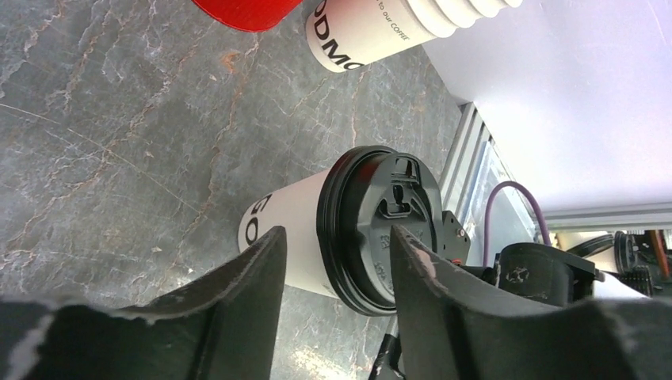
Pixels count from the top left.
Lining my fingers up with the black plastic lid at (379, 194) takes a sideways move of 19 mm to the right.
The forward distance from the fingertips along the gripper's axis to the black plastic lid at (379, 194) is 16 mm.
